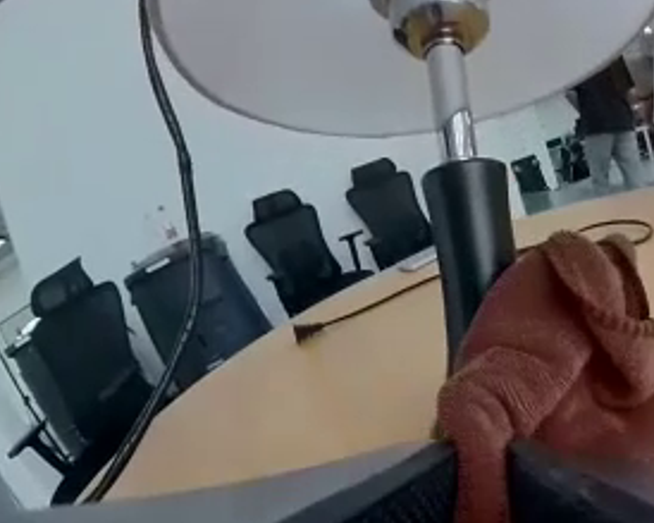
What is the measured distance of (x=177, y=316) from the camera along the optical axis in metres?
1.976

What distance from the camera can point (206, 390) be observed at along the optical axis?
507 millimetres

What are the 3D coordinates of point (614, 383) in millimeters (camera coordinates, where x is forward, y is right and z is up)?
(83, 85, -40)

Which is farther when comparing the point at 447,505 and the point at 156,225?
the point at 156,225

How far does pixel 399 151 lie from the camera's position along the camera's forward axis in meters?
2.718

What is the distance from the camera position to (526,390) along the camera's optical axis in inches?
3.64

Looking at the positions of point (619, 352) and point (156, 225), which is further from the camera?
point (156, 225)

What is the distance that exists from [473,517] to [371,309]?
416 mm

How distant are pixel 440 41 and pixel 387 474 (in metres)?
0.150

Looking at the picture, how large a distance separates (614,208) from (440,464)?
525 mm

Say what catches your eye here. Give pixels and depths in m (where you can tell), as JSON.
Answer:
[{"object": "crumpled reddish-brown cloth", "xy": [617, 371], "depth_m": 0.083}, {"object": "black pole", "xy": [469, 254]}]

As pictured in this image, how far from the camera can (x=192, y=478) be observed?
29.1 cm

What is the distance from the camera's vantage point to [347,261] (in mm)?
2579

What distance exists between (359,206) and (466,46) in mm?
2446

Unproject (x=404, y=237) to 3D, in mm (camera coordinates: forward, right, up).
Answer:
(2468, 519, 167)

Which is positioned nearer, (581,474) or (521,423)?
(581,474)

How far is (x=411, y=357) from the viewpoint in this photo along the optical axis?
305 millimetres

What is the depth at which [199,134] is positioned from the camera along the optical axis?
237.7 cm
